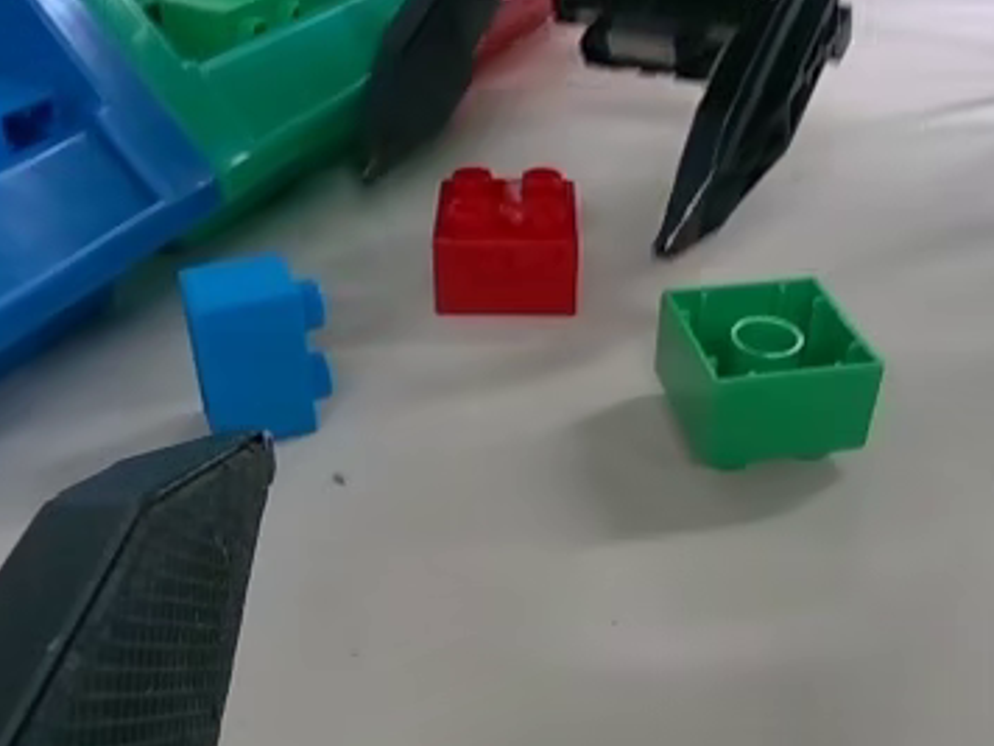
### If the blue block at (252, 317) were pushed to the right in the image, would it end up nearer the photo's centre? Answer in JSON.
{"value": "yes"}

### Suppose the blue block at (252, 317) and the red block at (506, 233) swapped spots. In the image, which side of the red block at (506, 233) would the blue block at (252, 317) then be on: right or left? Answer in JSON.
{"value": "right"}

